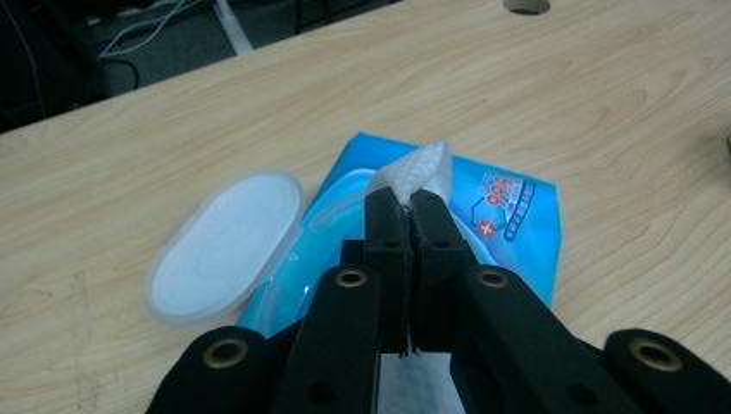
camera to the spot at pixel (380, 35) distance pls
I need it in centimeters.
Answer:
roughly 39.1 centimeters
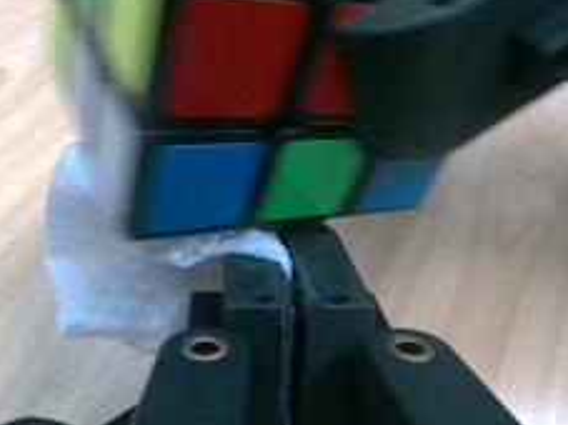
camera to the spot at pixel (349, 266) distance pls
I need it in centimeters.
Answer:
roughly 8.9 centimeters
